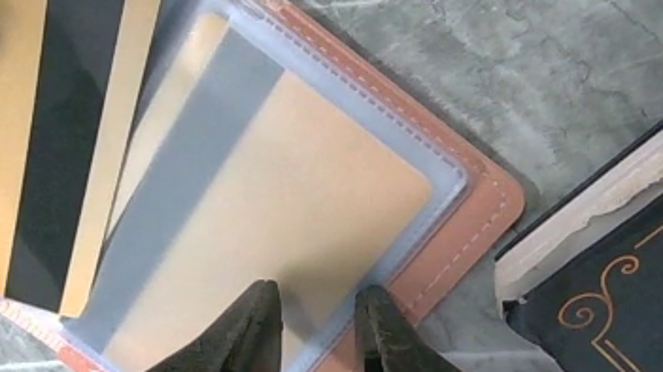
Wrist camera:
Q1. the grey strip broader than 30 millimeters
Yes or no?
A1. No.

